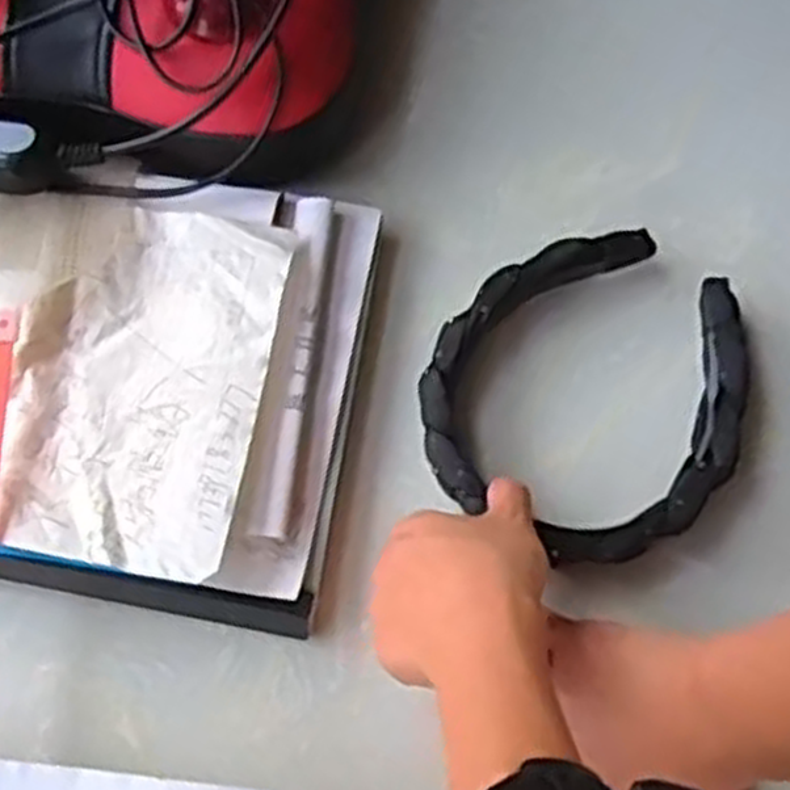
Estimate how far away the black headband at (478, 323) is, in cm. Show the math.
Opposite edges: (584, 238), (584, 563)
Real size: about 15.4 cm
Apparent size = 563 - 238 = 325 px
Focal length: about 1050 px
Depth = focal length * real size / apparent size = 1050 * 15.4 / 325 = 49.8 cm
